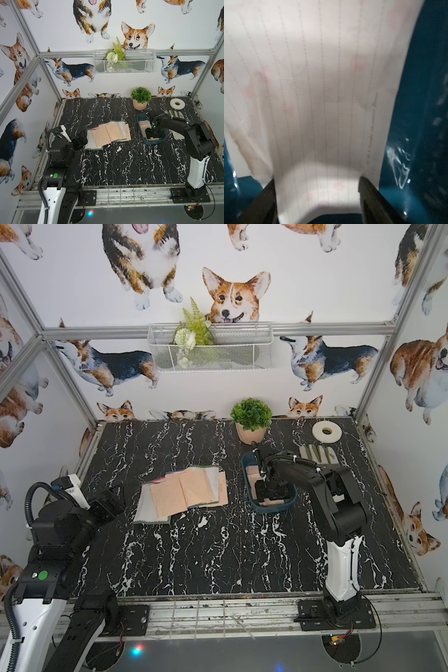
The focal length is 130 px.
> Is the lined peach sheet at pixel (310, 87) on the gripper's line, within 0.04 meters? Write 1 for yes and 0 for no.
0
